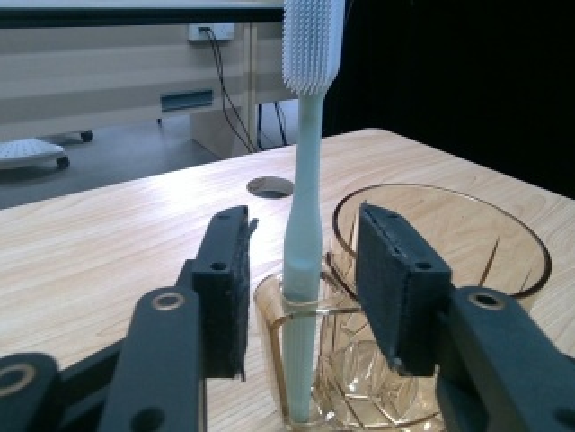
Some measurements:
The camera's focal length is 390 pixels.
The pale toothbrush at (302, 224) has a depth from the camera of 0.10 m.
The direct distance between the pale toothbrush at (302, 224) and the small holder at (288, 359) works out to 0.07 m.
The small holder at (288, 359) has a depth from the camera of 0.14 m.
The spot at pixel (284, 135) sits 1.90 m from the camera.
The camera sees the spot at pixel (290, 362) at a depth of 0.14 m.
In the comparison between the spot at pixel (189, 369) and the spot at pixel (83, 98), the closer to the camera is the spot at pixel (189, 369).
